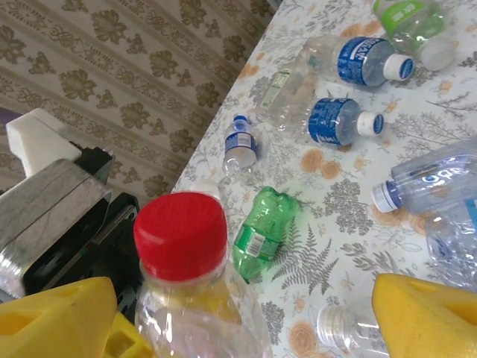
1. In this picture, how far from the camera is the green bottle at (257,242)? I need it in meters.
I'd say 0.405 m.
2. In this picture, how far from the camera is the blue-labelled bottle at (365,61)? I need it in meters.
I'd say 0.379 m.
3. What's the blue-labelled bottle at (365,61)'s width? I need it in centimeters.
Around 6.1 cm across.
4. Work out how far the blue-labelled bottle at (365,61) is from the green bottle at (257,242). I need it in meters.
Approximately 0.282 m.
